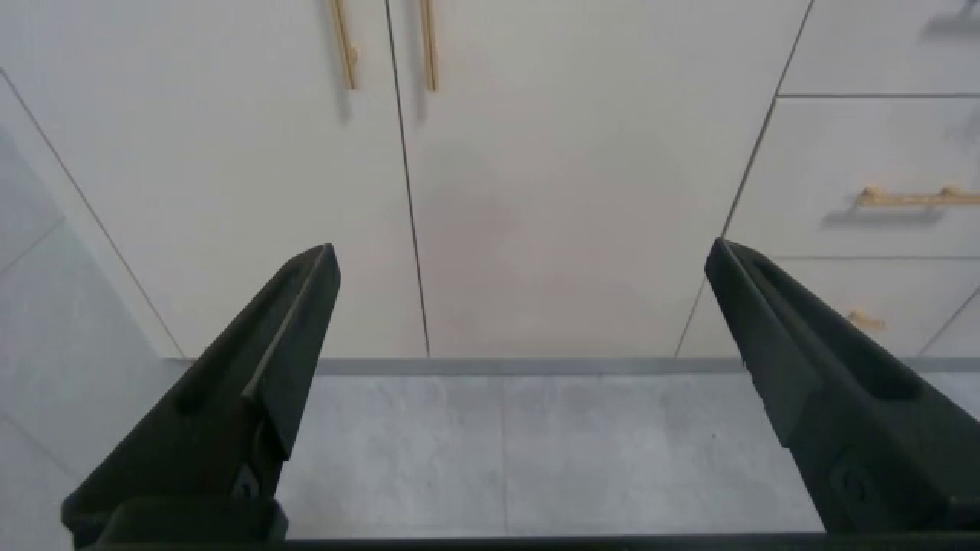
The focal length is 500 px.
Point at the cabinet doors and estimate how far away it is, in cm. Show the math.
Pixel: (506, 153)
Edges: (412, 178), (738, 178)
Span in pixels = 738 − 412 = 326 px
True span ≈ 37.9 cm
Distance = focal length × true span / span in pixels = 500 × 37.9 / 326 = 58.1 cm
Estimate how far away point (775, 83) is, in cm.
50.5
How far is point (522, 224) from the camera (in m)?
0.622
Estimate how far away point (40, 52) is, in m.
0.481
